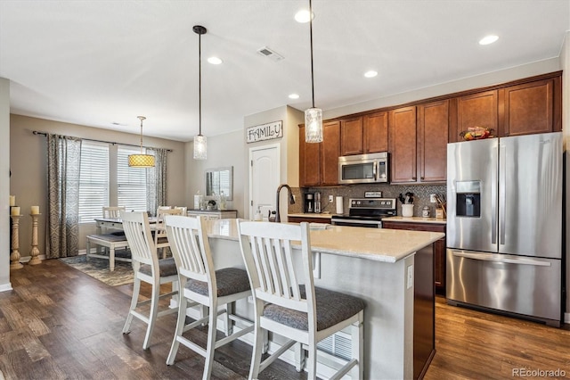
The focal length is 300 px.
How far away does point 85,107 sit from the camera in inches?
192

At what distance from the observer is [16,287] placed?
3.85m

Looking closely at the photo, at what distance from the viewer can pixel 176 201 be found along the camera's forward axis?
7.62 meters

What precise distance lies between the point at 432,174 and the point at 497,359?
2176 millimetres

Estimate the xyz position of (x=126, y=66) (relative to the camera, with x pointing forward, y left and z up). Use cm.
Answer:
(332, 177, 137)

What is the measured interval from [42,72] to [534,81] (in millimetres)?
5479

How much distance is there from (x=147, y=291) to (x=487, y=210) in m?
3.98

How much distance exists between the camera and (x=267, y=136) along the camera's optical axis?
4984mm

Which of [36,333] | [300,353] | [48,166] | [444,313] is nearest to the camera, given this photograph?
[300,353]

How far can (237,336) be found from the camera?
2051 millimetres

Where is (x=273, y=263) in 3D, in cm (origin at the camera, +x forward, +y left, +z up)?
(149, 6, -37)

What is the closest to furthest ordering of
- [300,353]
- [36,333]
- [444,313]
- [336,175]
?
[300,353], [36,333], [444,313], [336,175]

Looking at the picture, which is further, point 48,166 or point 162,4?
point 48,166

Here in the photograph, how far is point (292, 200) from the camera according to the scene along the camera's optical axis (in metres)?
2.29

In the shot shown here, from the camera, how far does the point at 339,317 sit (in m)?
1.54

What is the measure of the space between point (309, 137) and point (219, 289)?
50.3 inches

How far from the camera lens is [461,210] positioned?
323cm

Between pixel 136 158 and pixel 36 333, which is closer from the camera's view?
pixel 36 333

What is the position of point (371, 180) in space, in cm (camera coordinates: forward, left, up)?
(425, -123, 13)

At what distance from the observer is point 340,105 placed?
480 cm

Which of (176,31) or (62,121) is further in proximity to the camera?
(62,121)

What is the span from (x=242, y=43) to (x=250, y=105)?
1969mm

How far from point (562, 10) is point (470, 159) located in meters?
1.37
